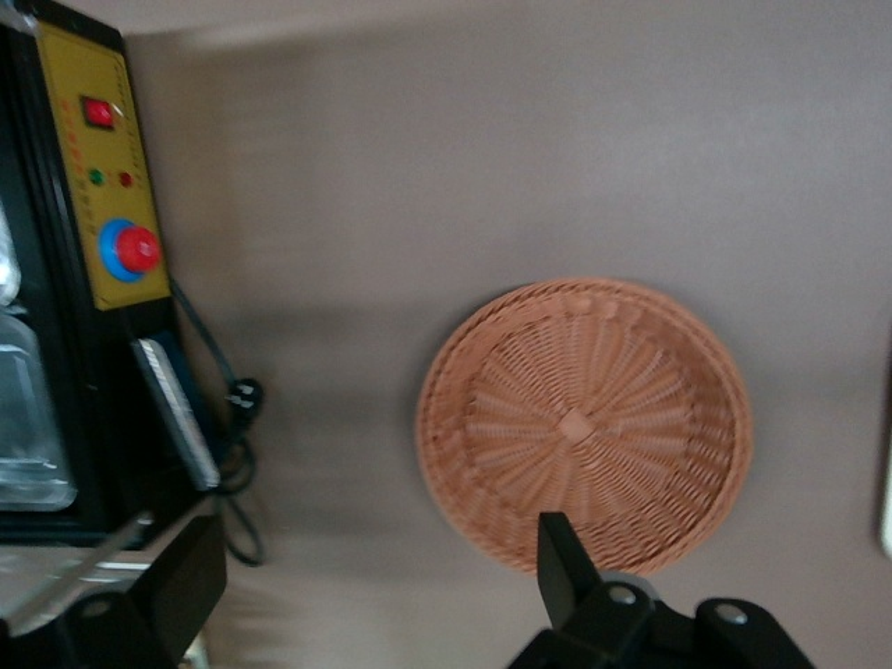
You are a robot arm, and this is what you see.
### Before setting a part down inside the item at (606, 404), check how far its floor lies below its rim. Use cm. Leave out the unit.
4.1

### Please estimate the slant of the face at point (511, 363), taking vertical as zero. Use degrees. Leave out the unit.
90

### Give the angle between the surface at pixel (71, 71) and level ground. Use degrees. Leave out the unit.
88

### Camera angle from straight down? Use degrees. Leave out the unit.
16

